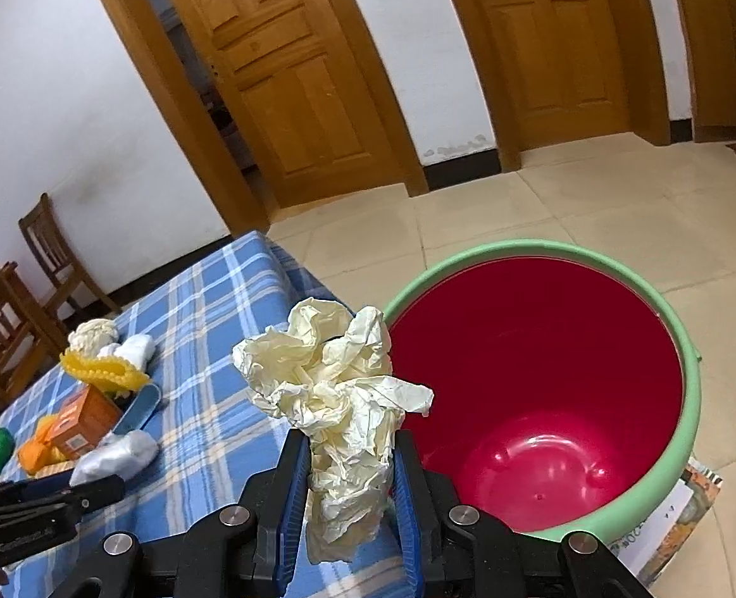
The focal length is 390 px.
(1) Which is nearer in depth, the wooden doors at (298, 71) or the red bin at (552, 381)?
Solution: the red bin
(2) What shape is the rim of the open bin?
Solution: Round
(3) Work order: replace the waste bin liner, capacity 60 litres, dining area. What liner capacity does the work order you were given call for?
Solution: The work order calls for a capacity of 60 litres.
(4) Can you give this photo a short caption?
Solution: Gripper holding crumpled paper near a bin
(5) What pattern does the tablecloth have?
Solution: It has a plaid pattern of crossing stripes.
(6) which one is more distant the spot at (273, 237) or the spot at (66, 385)
Solution: the spot at (273, 237)
